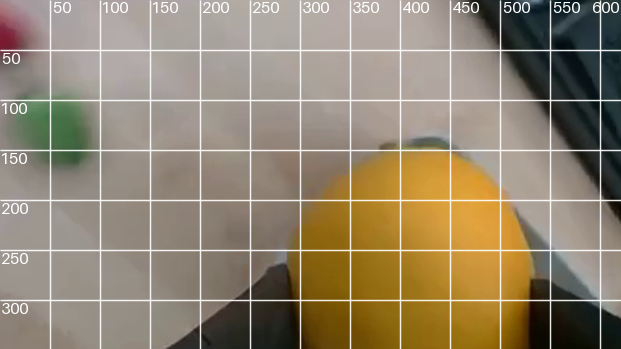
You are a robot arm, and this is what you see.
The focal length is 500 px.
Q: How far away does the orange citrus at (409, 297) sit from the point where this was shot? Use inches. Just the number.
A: 3.4
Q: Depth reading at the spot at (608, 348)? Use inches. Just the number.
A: 2.6
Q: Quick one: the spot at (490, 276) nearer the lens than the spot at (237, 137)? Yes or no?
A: yes
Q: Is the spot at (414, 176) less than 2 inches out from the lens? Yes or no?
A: no
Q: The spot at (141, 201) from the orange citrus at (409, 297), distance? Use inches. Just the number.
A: 8.8
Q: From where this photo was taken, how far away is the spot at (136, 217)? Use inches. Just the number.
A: 11.1
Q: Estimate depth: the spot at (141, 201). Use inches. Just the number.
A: 11.1
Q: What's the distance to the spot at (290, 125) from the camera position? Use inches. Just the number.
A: 11.5
